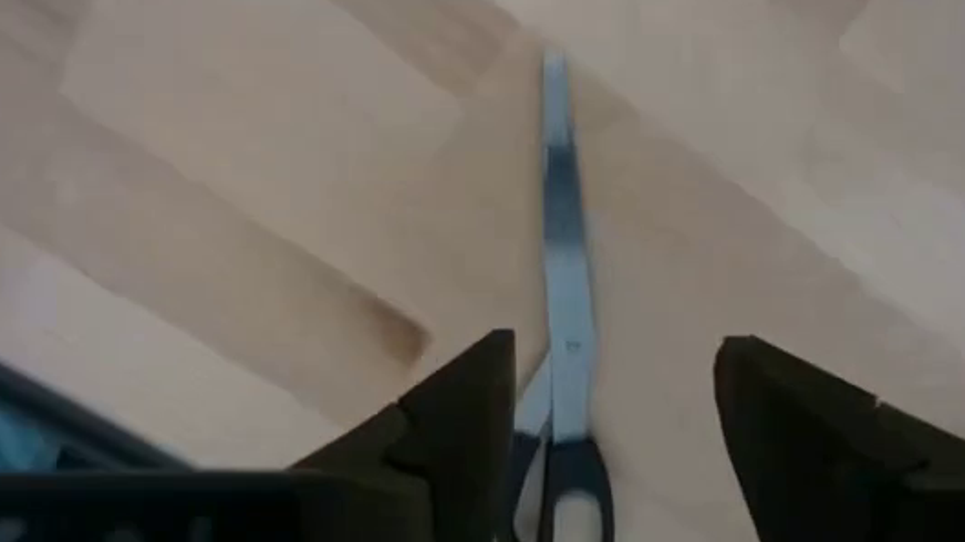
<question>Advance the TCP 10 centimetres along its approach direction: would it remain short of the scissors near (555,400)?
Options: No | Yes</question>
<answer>No</answer>
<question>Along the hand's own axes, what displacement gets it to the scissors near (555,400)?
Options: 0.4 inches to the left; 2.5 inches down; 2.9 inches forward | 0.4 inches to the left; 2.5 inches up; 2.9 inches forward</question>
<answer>0.4 inches to the left; 2.5 inches down; 2.9 inches forward</answer>
